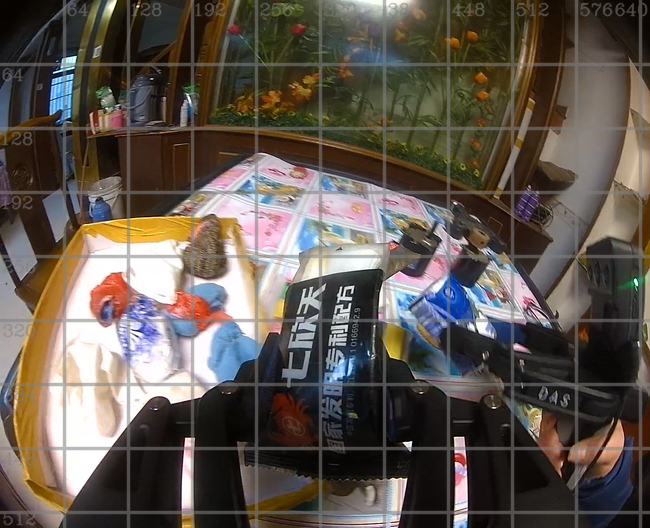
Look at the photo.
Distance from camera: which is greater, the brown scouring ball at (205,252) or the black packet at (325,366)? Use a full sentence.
Seen from the camera, of the brown scouring ball at (205,252) and the black packet at (325,366) the further one is the brown scouring ball.

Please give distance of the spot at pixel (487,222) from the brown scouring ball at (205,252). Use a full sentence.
In the real scene, the spot at pixel (487,222) and the brown scouring ball at (205,252) are separated by 163.7 centimeters, point to point.

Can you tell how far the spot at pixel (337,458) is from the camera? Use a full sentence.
From where the picture was taken, the spot at pixel (337,458) is about 7.4 centimeters away.

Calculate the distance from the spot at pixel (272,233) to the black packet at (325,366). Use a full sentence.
The distance of the spot at pixel (272,233) from the black packet at (325,366) is about 31.6 centimeters.

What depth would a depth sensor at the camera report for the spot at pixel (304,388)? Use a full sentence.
The depth at the spot at pixel (304,388) is 8.9 centimeters.

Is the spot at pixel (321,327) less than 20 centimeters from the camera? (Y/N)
Y.

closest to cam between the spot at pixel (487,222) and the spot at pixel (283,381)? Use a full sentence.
When the spot at pixel (487,222) and the spot at pixel (283,381) are compared by distance to the camera, the closer is the spot at pixel (283,381).

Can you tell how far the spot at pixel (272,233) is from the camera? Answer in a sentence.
The camera's distance to the spot at pixel (272,233) comes out to 38.0 centimeters.

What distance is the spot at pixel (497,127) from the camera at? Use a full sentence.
The depth at the spot at pixel (497,127) is 107.0 centimeters.

